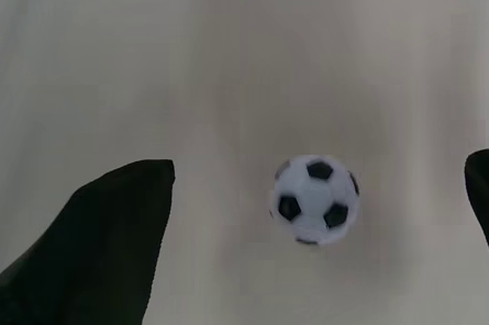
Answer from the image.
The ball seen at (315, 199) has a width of 0.02 metres.
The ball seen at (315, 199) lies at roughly 0.10 metres from the camera.
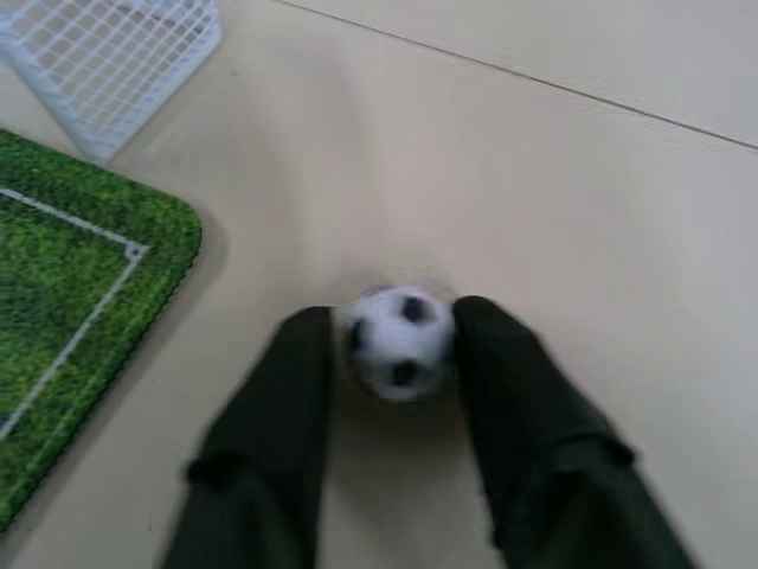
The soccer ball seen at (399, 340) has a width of 0.02 metres.
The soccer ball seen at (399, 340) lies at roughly 0.08 metres from the camera.
